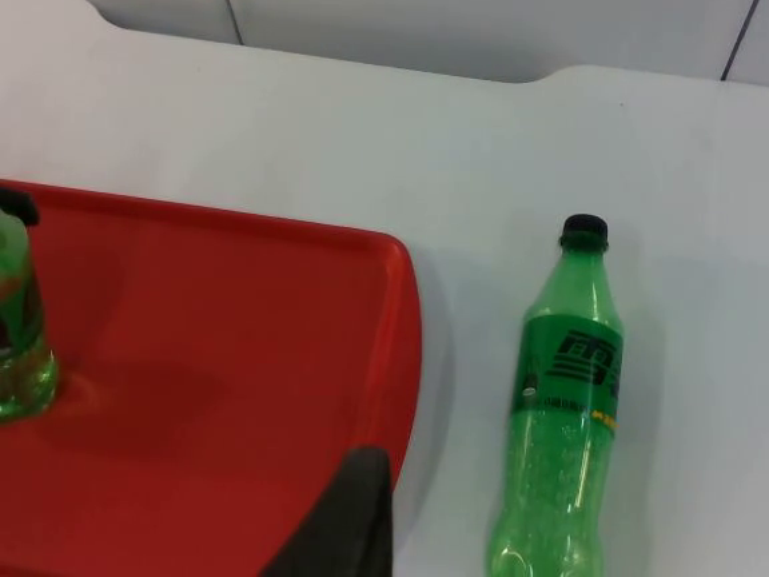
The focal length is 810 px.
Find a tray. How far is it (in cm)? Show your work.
Location: (240, 338)
Edges: (60, 378), (419, 378)
Apparent size = 419 - 60 = 359 px
Real size ≈ 23.0 cm
Distance from the camera = focal length · real size / apparent size = 810 · 23.0 / 359 = 51.9 cm
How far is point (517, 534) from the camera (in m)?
0.432
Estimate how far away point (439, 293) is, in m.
0.551
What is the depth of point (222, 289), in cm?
55.4
